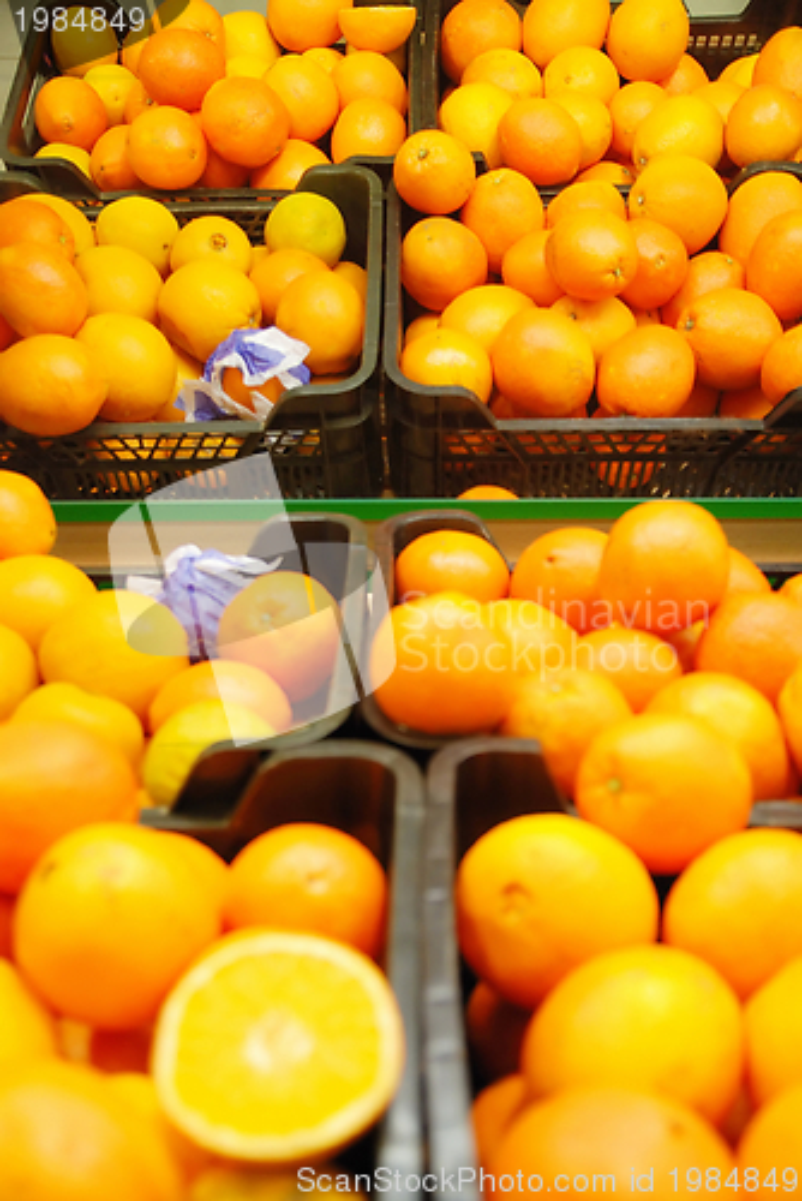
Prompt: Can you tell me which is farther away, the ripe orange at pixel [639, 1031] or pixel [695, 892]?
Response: That would be pixel [695, 892].

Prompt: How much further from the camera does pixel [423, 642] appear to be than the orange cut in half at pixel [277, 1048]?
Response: Approximately 15.8 centimeters.

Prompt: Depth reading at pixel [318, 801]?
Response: 51.0 centimeters from the camera.

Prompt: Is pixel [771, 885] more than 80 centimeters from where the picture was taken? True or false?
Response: false

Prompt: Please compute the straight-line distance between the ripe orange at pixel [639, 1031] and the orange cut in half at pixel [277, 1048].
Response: Close to 12.4 centimeters.

